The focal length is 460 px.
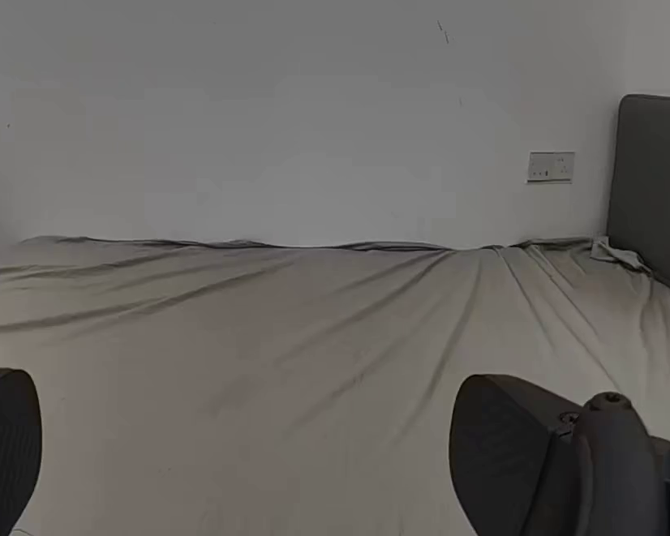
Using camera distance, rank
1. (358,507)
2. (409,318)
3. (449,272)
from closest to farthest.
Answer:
(358,507), (409,318), (449,272)

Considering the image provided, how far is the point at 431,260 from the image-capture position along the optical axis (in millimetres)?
1351

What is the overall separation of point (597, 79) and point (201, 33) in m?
1.27

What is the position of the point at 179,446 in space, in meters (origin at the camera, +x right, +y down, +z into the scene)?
(-0.216, 0.273, 0.636)

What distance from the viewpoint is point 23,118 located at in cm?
116.8

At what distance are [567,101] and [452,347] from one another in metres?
0.92

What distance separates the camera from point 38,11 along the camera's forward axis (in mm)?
1038

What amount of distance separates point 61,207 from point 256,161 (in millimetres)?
666

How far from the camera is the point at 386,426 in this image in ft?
2.36

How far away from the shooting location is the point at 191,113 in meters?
1.23

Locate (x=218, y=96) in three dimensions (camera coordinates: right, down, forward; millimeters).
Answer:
(-325, -482, 1213)

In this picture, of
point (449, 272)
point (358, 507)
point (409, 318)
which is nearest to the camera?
point (358, 507)

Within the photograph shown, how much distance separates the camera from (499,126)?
52.28 inches

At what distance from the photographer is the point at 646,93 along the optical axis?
132.0cm

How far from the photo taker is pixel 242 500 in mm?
561

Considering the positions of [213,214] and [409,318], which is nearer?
[409,318]

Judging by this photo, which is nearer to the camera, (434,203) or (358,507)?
(358,507)

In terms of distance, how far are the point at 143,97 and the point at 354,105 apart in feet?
2.04

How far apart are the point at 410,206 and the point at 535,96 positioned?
1.732 ft

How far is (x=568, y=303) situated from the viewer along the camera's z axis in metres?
1.09

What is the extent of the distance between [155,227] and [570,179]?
1359 millimetres

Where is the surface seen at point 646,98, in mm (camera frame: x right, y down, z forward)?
(1003, -458, 1194)

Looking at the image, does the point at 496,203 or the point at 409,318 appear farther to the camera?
the point at 496,203
